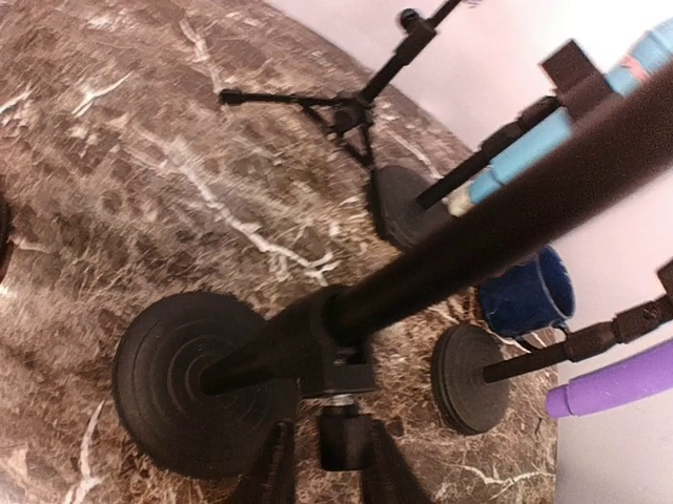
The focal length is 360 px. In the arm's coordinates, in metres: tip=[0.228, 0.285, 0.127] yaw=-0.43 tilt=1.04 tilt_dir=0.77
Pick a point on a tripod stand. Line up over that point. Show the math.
Tripod stand: at (403, 223)
Going straight down, the gripper lands at: (327, 435)
Error right in the image: about 0.152 m
Error up in the image: about 0.181 m
Image right, in the arm's axes = (cos(yaw), sin(yaw)) = (cos(-0.43), sin(-0.43)) = (0.909, -0.417)
Image up, in the arm's axes = (-sin(yaw), cos(yaw)) = (0.417, 0.909)
Move = error right * image right + error up * image up = 0.152 * (0.909, -0.417) + 0.181 * (0.417, 0.909) = (0.214, 0.101) m
New position = tip + move = (0.228, 0.285) + (0.214, 0.101) = (0.442, 0.386) m
Distance to move = sqrt(0.214^2 + 0.101^2) = 0.237 m
Lined up before the move (within 0.02 m)? 0.237 >= 0.02, so no
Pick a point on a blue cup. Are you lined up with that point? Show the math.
Blue cup: at (531, 298)
Going straight down, the gripper lands at: (327, 435)
Error right in the image: about 0.276 m
Error up in the image: about 0.108 m
Image right, in the arm's axes = (cos(yaw), sin(yaw)) = (cos(-0.43), sin(-0.43)) = (0.909, -0.417)
Image up, in the arm's axes = (-sin(yaw), cos(yaw)) = (0.417, 0.909)
Move = error right * image right + error up * image up = 0.276 * (0.909, -0.417) + 0.108 * (0.417, 0.909) = (0.296, -0.017) m
New position = tip + move = (0.228, 0.285) + (0.296, -0.017) = (0.524, 0.268) m
Distance to move = sqrt(0.296^2 + (-0.017)^2) = 0.296 m
Lined up (within 0.02 m)? 0.296 >= 0.02, so no
